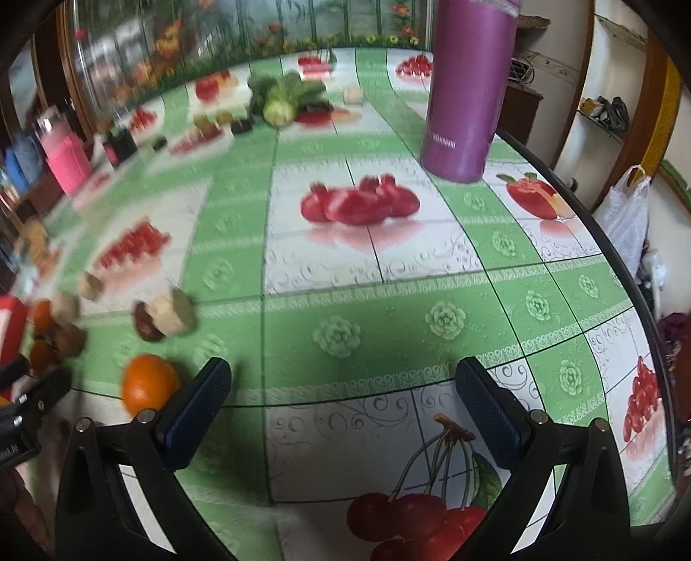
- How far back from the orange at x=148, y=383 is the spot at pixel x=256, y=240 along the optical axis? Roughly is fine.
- Subtracting the depth of the orange at x=148, y=383 from that of the spot at pixel x=256, y=240 gives 8 centimeters.
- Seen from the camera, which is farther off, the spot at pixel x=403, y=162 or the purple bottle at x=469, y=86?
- Of the spot at pixel x=403, y=162 and the purple bottle at x=469, y=86, the more remote from the camera is the spot at pixel x=403, y=162.
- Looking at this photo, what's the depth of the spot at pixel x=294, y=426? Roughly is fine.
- From the lens, the spot at pixel x=294, y=426 is about 10 centimeters away.
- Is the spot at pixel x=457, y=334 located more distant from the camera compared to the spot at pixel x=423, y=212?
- No.
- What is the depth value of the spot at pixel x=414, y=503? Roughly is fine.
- The spot at pixel x=414, y=503 is at a depth of 8 centimeters.
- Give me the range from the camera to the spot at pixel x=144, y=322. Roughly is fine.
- The distance from the camera to the spot at pixel x=144, y=322 is 12 centimeters.
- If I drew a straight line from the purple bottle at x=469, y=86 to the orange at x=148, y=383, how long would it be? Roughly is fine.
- The real-world distance between the purple bottle at x=469, y=86 and the orange at x=148, y=383 is approximately 26 centimeters.
